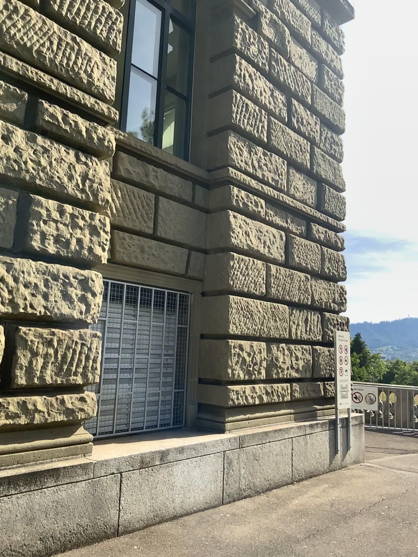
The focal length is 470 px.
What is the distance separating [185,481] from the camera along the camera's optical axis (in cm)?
430

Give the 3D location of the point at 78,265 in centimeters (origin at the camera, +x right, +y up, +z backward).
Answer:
(-107, 6, -383)

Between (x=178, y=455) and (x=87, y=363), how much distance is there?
4.22 feet

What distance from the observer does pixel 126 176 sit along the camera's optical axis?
472 cm

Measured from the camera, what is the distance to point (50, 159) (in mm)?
3742

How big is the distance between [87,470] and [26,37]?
3395mm

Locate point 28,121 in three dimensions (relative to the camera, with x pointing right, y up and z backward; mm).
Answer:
(-1407, 1180, -3646)

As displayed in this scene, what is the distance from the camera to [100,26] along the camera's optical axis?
14.0 feet

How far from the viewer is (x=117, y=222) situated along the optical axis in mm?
4551

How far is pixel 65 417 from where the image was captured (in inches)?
142

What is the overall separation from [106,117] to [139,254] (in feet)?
4.56

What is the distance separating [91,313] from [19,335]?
0.62 meters

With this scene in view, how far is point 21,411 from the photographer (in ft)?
11.1

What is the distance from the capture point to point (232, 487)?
475cm

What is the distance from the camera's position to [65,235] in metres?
3.78

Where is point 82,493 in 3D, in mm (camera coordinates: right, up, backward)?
(-945, -1670, -3512)

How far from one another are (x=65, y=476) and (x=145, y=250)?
7.74 ft
